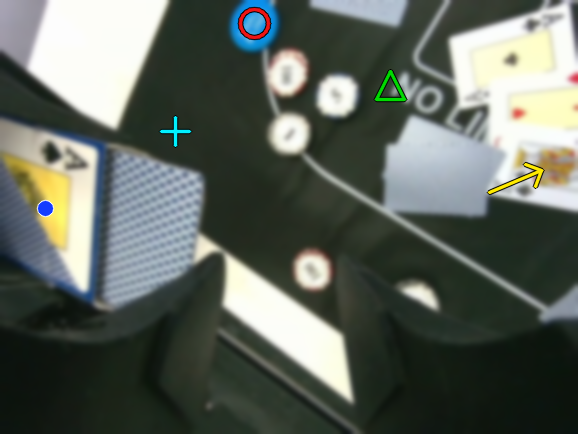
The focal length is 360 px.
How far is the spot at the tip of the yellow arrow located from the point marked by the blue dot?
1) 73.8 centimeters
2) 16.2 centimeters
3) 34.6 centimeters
3
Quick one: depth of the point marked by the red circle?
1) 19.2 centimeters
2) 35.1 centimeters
2
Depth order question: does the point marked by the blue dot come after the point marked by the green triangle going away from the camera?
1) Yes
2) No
2
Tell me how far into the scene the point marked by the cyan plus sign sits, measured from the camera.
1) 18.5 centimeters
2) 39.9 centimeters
2
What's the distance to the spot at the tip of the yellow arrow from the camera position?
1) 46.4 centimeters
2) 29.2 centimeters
2
